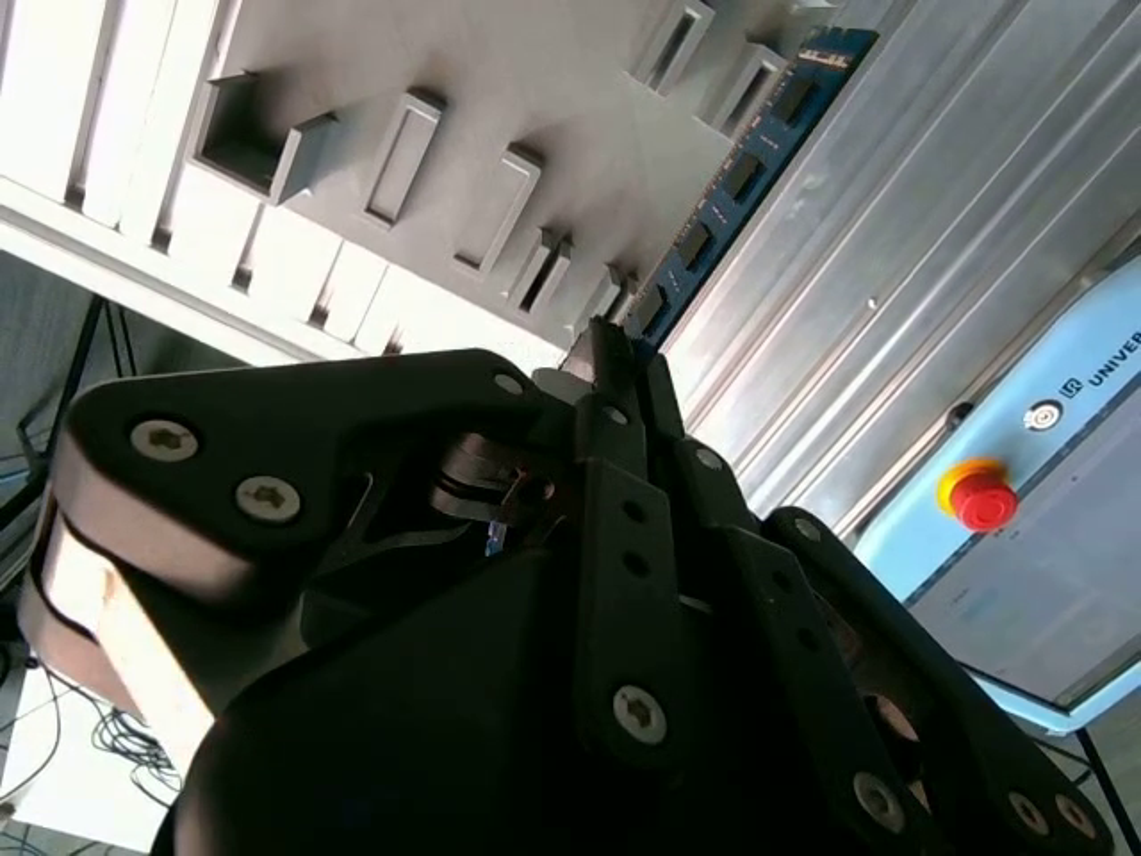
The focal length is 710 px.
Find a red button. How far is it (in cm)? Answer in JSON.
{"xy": [985, 503], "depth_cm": 34.9}
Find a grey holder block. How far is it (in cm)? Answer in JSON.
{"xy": [664, 72], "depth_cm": 28.5}
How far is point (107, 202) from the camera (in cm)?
32.6
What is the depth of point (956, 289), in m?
0.347
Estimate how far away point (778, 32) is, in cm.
28.5
